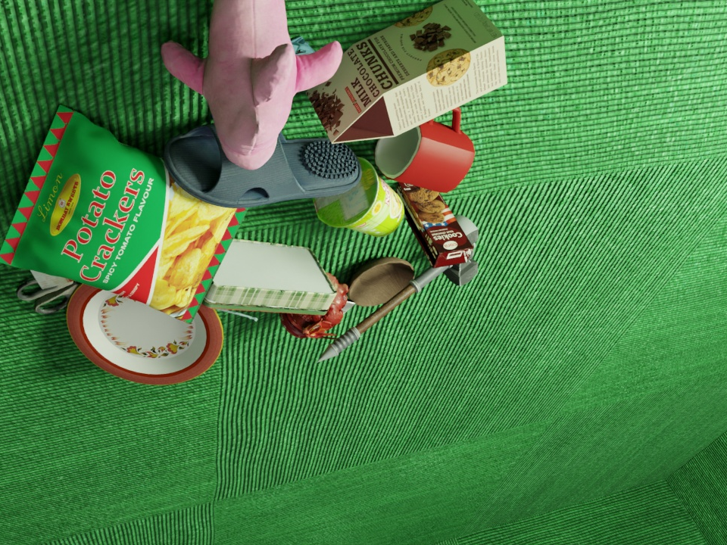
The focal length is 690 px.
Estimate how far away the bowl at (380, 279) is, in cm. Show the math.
Edges: (351, 301), (404, 260)
True size ≈ 11.1 cm
Size in pixels = √((404 - 351)² + (301 - 260)²) = 67 px
Distance = focal length × true size / size in pixels = 690 × 11.1 / 67 = 114.3 cm
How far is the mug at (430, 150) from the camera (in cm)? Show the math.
Edges: (385, 176), (472, 142)
True size ≈ 12.1 cm
Size in pixels = √((472 - 385)² + (176 - 142)²) = 93 px
Distance = focal length × true size / size in pixels = 690 × 12.1 / 93 = 89.8 cm
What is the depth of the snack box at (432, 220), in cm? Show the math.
Edges: (402, 182), (448, 266)
True size ≈ 13.5 cm
Size in pixels = √((448 - 402)² + (266 - 182)²) = 96 px
Distance = focal length × true size / size in pixels = 690 × 13.5 / 96 = 97.0 cm
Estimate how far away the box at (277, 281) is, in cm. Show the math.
Edges: (209, 287), (336, 295)
True size ≈ 18.1 cm
Size in pixels = √((336 - 209)² + (295 - 287)²) = 127 px
Distance = focal length × true size / size in pixels = 690 × 18.1 / 127 = 98.3 cm
